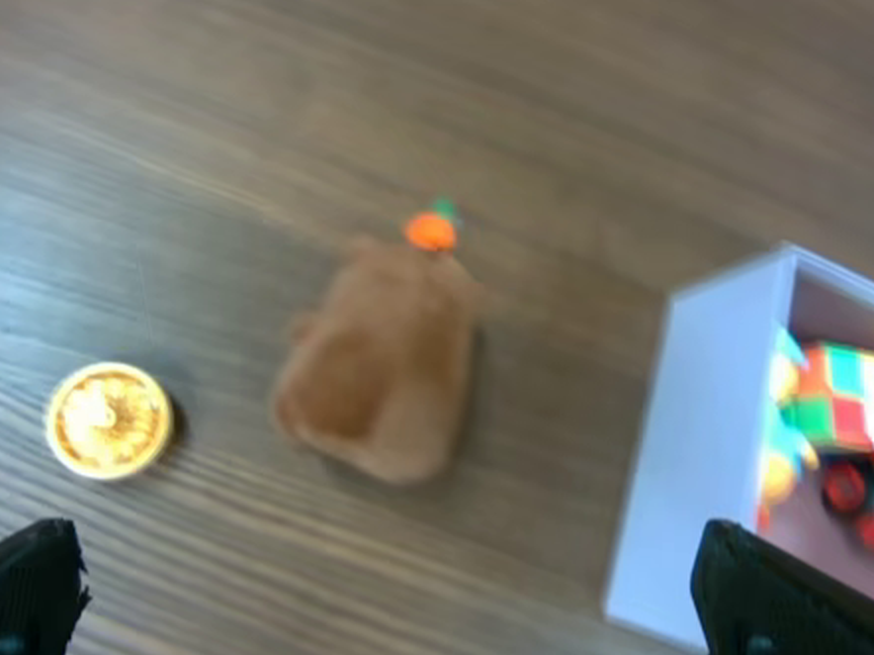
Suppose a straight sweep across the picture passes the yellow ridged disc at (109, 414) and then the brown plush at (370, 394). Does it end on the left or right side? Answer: right
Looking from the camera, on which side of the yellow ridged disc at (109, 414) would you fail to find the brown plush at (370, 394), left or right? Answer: left
